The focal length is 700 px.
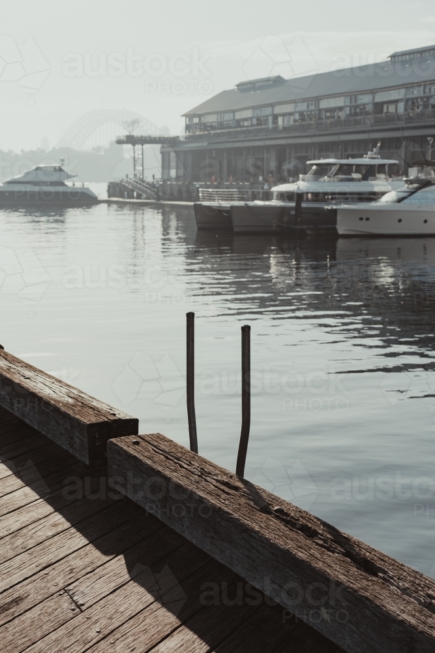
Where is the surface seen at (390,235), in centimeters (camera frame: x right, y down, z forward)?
(848, -445, 3441)

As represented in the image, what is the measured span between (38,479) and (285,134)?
191ft

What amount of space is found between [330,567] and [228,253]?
2602cm

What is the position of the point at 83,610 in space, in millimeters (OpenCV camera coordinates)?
(-512, 1079, 2682)

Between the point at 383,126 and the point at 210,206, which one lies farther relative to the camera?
the point at 383,126

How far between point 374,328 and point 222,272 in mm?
9544

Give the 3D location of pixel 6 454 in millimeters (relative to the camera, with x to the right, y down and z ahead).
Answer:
(-1268, 765, 4227)

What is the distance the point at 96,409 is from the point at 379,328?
1053cm

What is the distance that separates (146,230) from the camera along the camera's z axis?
40.0 meters

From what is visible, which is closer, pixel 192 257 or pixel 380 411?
pixel 380 411

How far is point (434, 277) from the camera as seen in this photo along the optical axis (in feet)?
71.3

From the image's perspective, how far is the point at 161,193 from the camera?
6938cm

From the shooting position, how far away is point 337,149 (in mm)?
56438

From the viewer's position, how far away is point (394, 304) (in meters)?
16.6

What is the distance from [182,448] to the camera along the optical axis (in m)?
3.45

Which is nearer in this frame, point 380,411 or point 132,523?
point 132,523

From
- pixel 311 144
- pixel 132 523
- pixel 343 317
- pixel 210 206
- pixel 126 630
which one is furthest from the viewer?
pixel 311 144

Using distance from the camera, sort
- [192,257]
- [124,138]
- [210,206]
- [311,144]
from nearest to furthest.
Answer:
1. [192,257]
2. [210,206]
3. [311,144]
4. [124,138]

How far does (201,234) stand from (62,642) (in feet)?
115

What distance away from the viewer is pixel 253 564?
2.64 meters

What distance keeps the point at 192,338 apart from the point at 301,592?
11.4 feet

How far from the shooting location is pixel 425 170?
119ft

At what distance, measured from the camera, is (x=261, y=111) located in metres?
67.2
